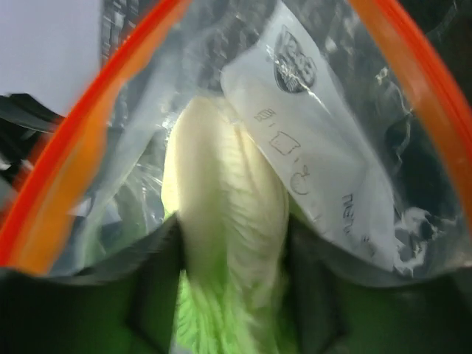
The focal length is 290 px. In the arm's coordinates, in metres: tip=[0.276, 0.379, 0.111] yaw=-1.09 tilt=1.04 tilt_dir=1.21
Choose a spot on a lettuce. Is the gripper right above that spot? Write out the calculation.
Lettuce: pixel (222, 185)
Spot straight below the gripper: (333, 191)
Offset right in the image ≈ 0.012 m (measured in the arm's xy plane; from this camera angle, the point appears left of the landing spot)
Offset up in the image ≈ 0.021 m
Image right, in the arm's axes = (cos(yaw), sin(yaw)) = (cos(-1.09), sin(-1.09)) = (0.462, -0.887)
Image up, in the arm's axes = (-sin(yaw), cos(yaw)) = (0.887, 0.462)
Move = offset right × image right + offset up × image up = 0.012 × (0.462, -0.887) + 0.021 × (0.887, 0.462) = (0.024, -0.001) m
Goal = tip + move = (0.276, 0.379) + (0.024, -0.001) = (0.300, 0.378) m
Distance to move = √(0.024² + (-0.001)²) = 0.024 m
Lined up (within 0.02 m)? 0.024 ≥ 0.02, so no
